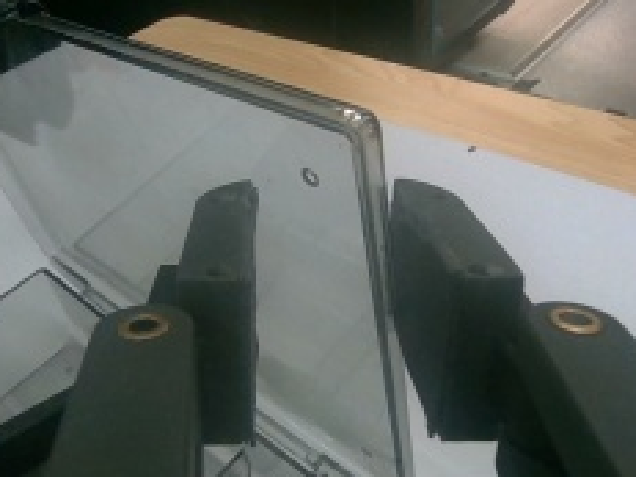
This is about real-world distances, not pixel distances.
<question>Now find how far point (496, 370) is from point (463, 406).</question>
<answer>0.007 m</answer>
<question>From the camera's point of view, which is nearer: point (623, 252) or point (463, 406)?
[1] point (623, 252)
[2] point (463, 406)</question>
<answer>2</answer>
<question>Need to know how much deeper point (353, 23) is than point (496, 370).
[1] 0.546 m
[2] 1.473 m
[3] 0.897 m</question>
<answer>2</answer>
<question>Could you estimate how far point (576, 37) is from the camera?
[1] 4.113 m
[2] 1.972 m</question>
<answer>2</answer>
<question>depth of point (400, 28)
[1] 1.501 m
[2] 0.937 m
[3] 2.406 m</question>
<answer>1</answer>
